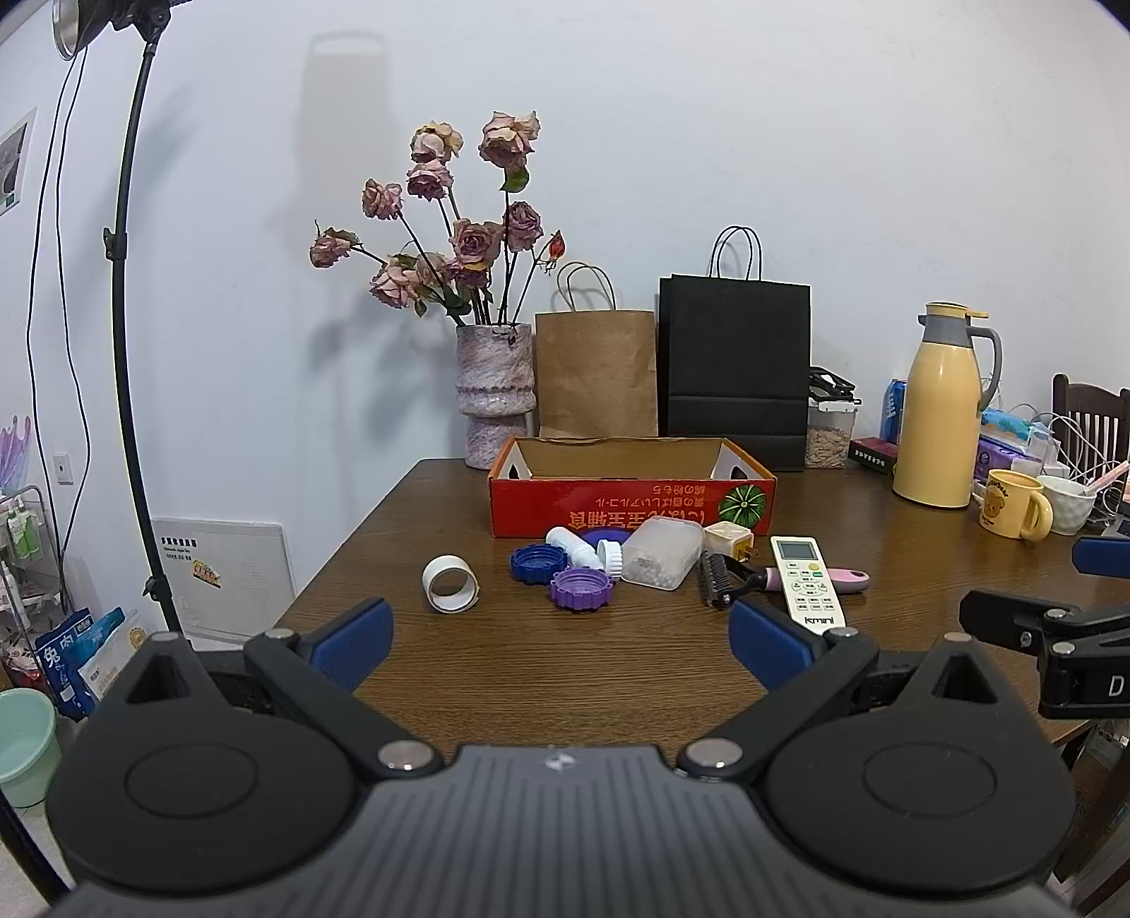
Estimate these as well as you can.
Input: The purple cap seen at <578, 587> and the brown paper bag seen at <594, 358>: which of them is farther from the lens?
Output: The brown paper bag, I'd say.
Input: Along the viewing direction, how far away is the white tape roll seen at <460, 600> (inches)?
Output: 17.5 in or so.
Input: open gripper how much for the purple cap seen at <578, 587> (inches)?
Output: About 2.1 in across.
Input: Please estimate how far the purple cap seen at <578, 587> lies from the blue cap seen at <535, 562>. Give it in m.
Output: It's about 0.072 m.
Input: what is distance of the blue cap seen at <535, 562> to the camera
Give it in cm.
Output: Somewhere near 50.3 cm.
